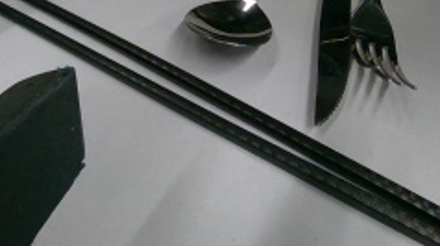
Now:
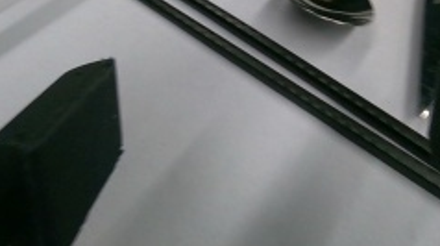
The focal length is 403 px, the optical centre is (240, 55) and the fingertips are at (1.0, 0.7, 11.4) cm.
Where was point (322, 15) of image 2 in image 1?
[222, 40]
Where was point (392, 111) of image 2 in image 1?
[293, 123]
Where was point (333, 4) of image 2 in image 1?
[234, 29]
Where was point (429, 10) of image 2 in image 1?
[323, 27]
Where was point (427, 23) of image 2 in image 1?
[322, 39]
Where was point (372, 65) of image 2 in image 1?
[274, 82]
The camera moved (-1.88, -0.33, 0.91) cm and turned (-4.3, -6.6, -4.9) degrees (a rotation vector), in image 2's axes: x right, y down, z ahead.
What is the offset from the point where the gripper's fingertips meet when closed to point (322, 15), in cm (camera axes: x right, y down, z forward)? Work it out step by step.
Match in image 1: (222, 40)
Lens distortion: small
Without the rotation = (222, 40) rotated by (4.3, 6.6, 4.9) degrees = (271, 10)
Disparity in x = 271 - 322 = -51 px
Pixels from centre = 271 - 240 = 31 px
Depth = (focal length * move right - pixels from centre * move ahead) / disparity = (403 * (-1.88) - 31 * 0.91) / (-51) = (-757.64 - 28.21) / (-51) = -785.85 / (-51) = 15.4 cm
Right of the camera = (x - centre x) * depth / focal length = (322 - 240) * 15.4 / 403 = 3.1 cm
Down from the camera = (y - centre y) * depth / focal length = (15 - 55) * 15.4 / 403 = -1.5 cm
From the fingertips = (right, down, depth) - fingertips = (3.1, -1.5, 15.4) - (1.0, 0.7, 11.4) = (2.1, -2.2, 4.0) cm
Between the fingers? no
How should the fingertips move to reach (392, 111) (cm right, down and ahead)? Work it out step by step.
Match in image 1: (293, 123)
Lens distortion: small
Without the rotation = (293, 123) rotated by (4.3, 6.6, 4.9) degrees = (335, 100)
Disparity in x = 335 - 392 = -57 px
Pixels from centre = 335 - 240 = 95 px
Depth = (focal length * move right - pixels from centre * move ahead) / disparity = (403 * (-1.88) - 95 * 0.91) / (-57) = (-757.64 - 86.45) / (-57) = -844.09 / (-57) = 14.8 cm
Right of the camera = (x - centre x) * depth / focal length = (392 - 240) * 14.8 / 403 = 5.6 cm
Down from the camera = (y - centre y) * depth / focal length = (111 - 55) * 14.8 / 403 = 2.1 cm
From the fingertips = (right, down, depth) - fingertips = (5.6, 2.1, 14.8) - (1.0, 0.7, 11.4) = (4.6, 1.4, 3.4) cm
Between the fingers? no
